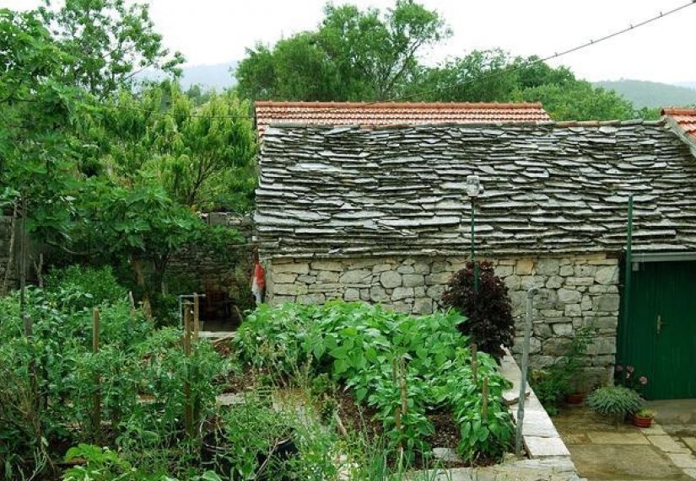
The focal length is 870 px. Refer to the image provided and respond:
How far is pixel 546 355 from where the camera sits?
1162 cm

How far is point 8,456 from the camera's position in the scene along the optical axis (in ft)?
17.1

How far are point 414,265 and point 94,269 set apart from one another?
17.3 feet

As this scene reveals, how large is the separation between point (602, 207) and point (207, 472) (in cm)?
868

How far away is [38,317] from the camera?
6.54 m

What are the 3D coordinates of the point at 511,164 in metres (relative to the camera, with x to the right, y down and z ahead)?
(2.46, -1.14, 12.94)

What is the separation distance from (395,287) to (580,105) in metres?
28.8

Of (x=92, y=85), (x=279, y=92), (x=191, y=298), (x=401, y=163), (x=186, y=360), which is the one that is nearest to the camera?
(x=186, y=360)

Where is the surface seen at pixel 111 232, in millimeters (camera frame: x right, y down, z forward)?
(-3519, -124, 13071)

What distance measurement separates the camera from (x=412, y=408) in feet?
21.6

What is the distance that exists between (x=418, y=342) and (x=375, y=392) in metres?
0.95

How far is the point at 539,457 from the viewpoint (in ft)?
20.6

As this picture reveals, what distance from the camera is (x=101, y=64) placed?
27.6m

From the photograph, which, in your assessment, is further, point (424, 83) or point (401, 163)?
point (424, 83)

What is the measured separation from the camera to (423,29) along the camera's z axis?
1471 inches

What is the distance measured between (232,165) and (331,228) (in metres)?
6.52

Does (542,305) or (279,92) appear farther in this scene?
(279,92)

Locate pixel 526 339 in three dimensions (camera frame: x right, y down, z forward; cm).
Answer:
(138, 76, 664)

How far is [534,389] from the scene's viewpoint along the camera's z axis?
36.0ft

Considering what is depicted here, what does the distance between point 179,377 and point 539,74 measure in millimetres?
40050

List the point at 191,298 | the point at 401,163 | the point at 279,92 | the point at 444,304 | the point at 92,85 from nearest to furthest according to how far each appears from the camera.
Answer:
1. the point at 444,304
2. the point at 401,163
3. the point at 191,298
4. the point at 92,85
5. the point at 279,92

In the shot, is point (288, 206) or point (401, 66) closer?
point (288, 206)

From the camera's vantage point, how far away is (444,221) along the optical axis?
11652 millimetres
